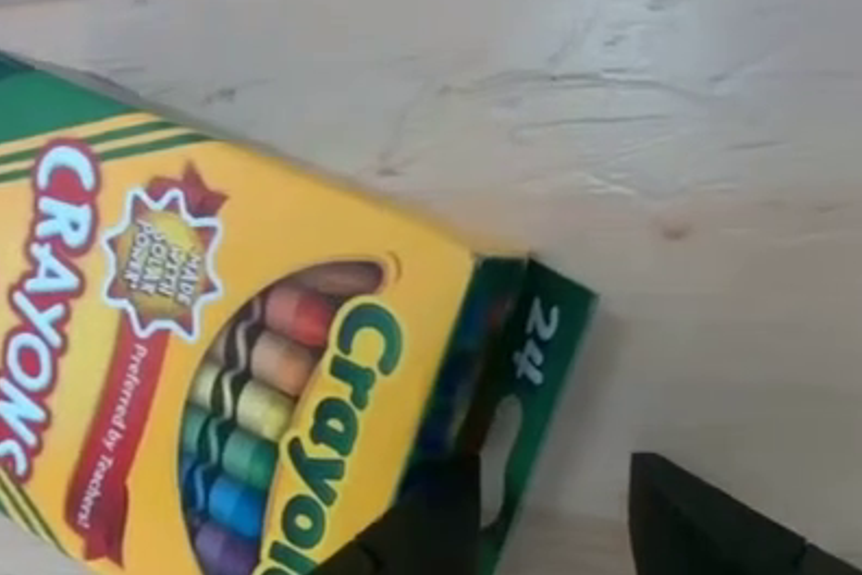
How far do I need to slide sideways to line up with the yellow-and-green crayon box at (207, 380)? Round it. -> 5 cm to the left
